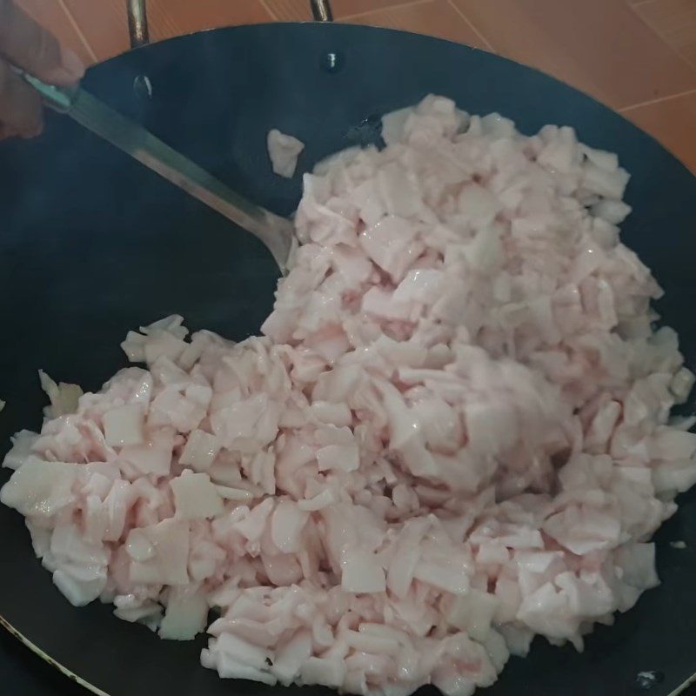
Q1. Please tell me the depth of the metal spatula as seen from the camera.
A1. 70.1 cm

